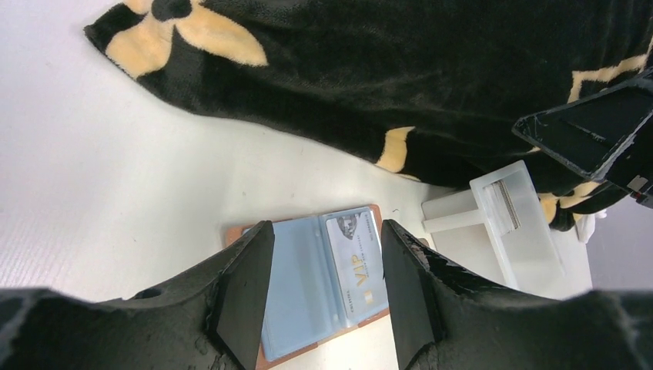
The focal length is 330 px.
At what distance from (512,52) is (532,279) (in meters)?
0.25

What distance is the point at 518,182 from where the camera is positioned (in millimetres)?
371

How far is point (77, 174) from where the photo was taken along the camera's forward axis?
20.3 centimetres

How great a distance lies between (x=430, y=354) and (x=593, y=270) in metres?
0.73

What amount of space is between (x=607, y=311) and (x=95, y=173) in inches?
9.87

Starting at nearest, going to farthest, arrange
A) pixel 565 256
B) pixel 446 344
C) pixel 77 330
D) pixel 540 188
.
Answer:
pixel 77 330, pixel 446 344, pixel 540 188, pixel 565 256

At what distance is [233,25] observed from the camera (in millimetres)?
242

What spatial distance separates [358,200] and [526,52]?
0.625 ft

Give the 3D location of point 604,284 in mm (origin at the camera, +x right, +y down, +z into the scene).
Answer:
(529, 192, 639)

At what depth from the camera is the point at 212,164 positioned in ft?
0.83

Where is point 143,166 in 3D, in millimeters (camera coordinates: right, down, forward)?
(-129, -14, 226)

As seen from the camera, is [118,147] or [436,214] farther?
[436,214]

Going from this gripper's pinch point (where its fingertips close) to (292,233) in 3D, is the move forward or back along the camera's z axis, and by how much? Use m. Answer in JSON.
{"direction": "forward", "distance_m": 0.117}

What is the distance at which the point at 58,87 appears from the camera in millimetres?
209

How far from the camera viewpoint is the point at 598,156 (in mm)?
210

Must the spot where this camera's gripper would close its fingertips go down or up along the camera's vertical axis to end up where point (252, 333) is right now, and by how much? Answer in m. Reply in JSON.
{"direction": "down", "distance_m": 0.029}

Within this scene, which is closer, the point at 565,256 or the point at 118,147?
the point at 118,147

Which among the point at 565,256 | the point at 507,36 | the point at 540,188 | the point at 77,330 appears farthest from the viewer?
the point at 565,256

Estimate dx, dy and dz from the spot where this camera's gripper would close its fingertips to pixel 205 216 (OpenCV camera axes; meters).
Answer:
(-0.090, 0.004, 0.092)

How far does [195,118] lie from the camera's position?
0.838 feet

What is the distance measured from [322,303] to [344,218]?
0.07 meters

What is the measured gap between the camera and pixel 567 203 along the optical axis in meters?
0.50

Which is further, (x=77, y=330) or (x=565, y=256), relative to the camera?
(x=565, y=256)

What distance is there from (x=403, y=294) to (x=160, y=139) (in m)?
0.21

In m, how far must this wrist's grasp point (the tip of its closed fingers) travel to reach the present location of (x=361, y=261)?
0.16

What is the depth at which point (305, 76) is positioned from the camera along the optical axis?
0.846ft

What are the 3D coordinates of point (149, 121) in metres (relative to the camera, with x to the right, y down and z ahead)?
(-0.130, -0.046, 0.235)
